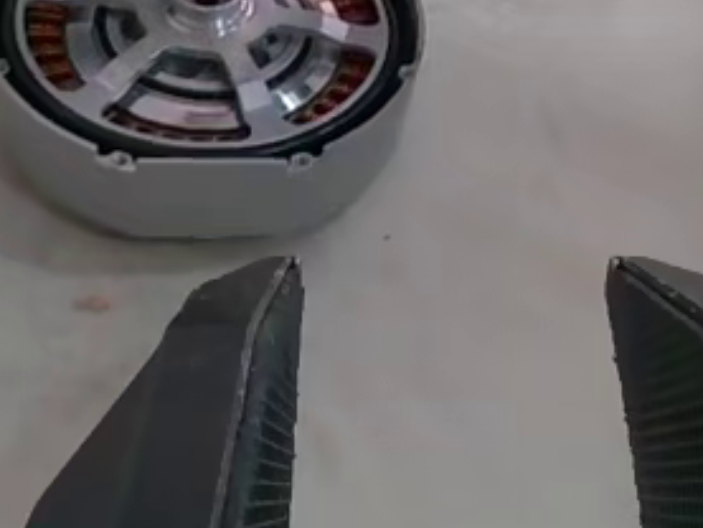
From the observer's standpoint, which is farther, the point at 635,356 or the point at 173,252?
the point at 173,252

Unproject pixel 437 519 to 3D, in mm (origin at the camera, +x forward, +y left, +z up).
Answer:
(161, -13, -40)

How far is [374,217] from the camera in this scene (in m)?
0.198

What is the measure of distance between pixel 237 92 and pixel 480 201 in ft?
0.183

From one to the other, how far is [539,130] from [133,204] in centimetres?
9.1

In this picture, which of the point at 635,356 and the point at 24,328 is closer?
the point at 635,356

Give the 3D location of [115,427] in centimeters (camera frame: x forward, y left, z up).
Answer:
(7.4, 1.7, -1.2)

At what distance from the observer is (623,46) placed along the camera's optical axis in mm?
237

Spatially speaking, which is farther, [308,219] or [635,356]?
[308,219]

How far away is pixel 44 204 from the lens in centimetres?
19.0

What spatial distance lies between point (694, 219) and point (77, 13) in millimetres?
130

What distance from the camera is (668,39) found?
0.241m

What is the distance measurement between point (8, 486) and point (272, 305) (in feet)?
0.279

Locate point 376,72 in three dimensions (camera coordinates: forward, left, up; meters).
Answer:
(0.188, -0.005, 0.036)

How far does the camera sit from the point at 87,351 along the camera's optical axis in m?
0.172

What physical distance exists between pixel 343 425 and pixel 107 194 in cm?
5.8

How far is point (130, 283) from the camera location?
182 mm

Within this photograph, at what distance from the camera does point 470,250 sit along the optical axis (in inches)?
7.71

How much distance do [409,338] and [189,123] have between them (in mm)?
55

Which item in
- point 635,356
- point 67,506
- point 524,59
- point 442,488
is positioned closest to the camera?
point 67,506

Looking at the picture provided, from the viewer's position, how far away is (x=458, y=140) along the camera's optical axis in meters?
0.213

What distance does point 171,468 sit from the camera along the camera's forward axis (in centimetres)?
6.9

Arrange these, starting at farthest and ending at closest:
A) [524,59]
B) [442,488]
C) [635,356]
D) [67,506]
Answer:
[524,59]
[442,488]
[635,356]
[67,506]
